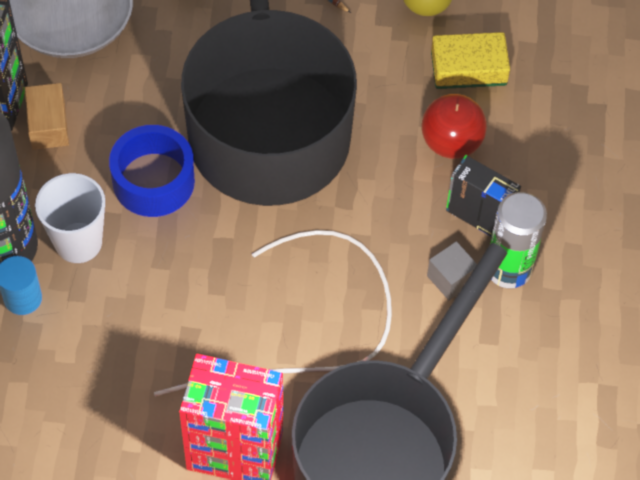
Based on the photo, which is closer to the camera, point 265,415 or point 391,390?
point 265,415

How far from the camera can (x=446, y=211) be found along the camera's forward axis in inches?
81.00

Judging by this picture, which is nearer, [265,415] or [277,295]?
[265,415]

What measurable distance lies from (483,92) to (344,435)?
48.3cm

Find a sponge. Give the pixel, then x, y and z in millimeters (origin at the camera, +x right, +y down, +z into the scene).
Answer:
[470,60], at (181, -216, 2121)

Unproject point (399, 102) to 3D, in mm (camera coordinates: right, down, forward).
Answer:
(96, -166, 2130)

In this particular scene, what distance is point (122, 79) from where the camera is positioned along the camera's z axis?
2138mm

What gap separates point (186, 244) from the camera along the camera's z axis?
6.658 ft

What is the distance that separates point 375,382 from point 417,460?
0.096m

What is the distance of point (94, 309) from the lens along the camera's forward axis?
6.518 ft

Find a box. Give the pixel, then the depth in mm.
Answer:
[232, 419], 1753 mm

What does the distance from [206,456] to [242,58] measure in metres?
0.521

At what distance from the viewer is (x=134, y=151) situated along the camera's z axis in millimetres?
2068

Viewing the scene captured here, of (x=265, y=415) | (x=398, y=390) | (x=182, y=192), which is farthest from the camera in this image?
(x=182, y=192)

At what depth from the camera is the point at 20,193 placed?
190.0cm

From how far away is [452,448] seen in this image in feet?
5.969

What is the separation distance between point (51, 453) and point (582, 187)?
68.9 cm

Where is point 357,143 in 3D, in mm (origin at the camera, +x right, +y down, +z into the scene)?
(45, -115, 2100)

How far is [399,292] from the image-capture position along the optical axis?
6.577ft
